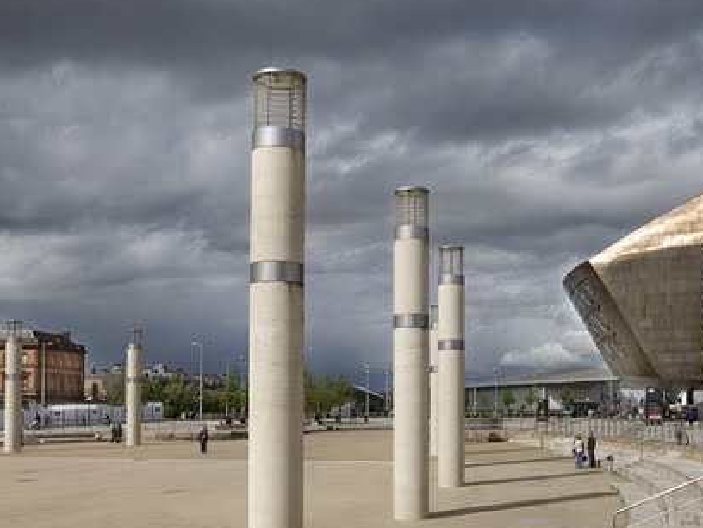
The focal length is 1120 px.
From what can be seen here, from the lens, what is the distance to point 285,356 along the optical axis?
48.7 ft

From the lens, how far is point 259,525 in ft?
48.7

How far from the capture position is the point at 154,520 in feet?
77.7

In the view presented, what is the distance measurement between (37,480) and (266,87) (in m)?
25.9

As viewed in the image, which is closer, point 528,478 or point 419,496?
point 419,496

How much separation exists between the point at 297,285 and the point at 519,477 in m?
22.1

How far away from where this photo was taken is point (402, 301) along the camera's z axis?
978 inches

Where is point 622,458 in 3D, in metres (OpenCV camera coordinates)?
(10.43, 7.43, 42.60)

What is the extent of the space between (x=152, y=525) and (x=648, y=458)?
23341 millimetres

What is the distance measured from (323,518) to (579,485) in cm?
1069

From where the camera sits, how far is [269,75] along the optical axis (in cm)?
1514

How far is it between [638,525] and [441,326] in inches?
542

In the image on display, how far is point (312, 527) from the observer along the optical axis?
72.1 ft

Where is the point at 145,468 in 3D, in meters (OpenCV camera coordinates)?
(-7.73, 7.73, 43.08)

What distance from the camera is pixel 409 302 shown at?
81.4ft

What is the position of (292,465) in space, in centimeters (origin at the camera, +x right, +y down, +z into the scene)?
(-77, 266, 1497)

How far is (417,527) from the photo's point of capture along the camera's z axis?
21.9 m

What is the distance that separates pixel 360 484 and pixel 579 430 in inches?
1291

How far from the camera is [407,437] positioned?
23393 millimetres
